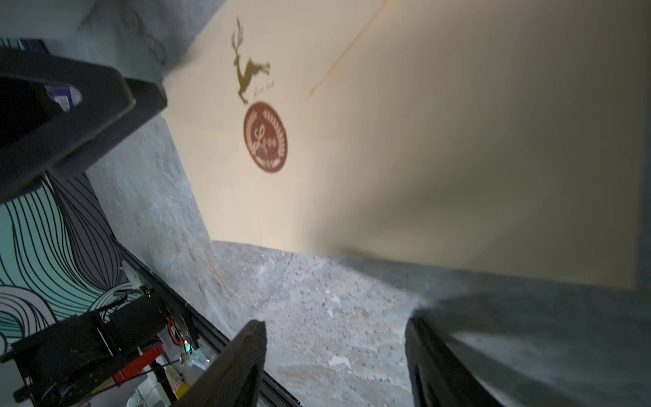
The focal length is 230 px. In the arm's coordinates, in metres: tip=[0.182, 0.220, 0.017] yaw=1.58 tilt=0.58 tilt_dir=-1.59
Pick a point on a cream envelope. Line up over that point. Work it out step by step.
Cream envelope: at (464, 137)
Going straight down, the gripper lands at: (354, 299)
Offset right in the picture ≈ 0.030 m
Offset up in the picture ≈ 0.075 m
Picture right, in the arm's axes = (cos(yaw), sin(yaw)) = (cos(1.58), sin(1.58)) = (-0.009, 1.000)
Picture up, in the arm's axes = (-sin(yaw), cos(yaw)) = (-1.000, -0.009)
Move = offset right · picture right + offset up · picture up = 0.030 · (-0.009, 1.000) + 0.075 · (-1.000, -0.009) = (-0.075, 0.029) m
Target = tip + move = (0.182, 0.220) + (-0.075, 0.029) = (0.107, 0.249) m
Distance to move = √((-0.075)² + 0.029²) = 0.080 m
Already lined up (within 0.02 m)? 0.080 ≥ 0.02, so no
